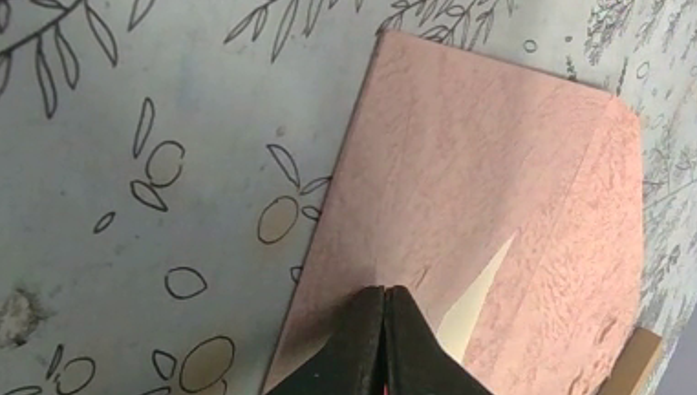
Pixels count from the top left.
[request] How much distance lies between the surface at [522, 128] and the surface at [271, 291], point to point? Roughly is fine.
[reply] approx. 0.08 metres
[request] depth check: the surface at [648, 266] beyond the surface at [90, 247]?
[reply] yes
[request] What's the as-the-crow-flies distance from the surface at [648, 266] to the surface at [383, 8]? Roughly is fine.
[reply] approx. 0.30 metres
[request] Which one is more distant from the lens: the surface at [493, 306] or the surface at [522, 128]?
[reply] the surface at [493, 306]
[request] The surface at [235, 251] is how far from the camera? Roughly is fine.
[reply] approx. 0.11 metres
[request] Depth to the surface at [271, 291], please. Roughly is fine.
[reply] approx. 0.12 metres
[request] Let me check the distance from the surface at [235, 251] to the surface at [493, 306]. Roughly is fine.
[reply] approx. 0.11 metres
